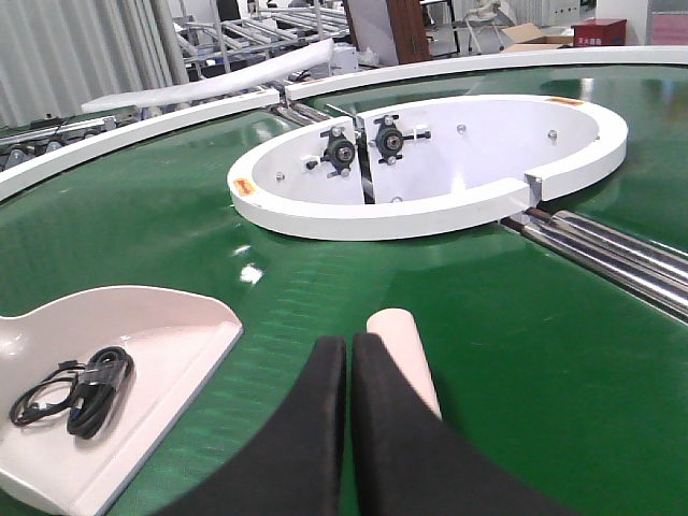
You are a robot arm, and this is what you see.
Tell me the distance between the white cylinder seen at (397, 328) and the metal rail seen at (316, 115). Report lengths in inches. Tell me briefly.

Looks like 41.7 in.

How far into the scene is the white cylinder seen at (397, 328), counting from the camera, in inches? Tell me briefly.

Estimated at 15.9 in.

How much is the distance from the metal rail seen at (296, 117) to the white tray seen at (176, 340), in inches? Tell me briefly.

About 37.3 in apart.

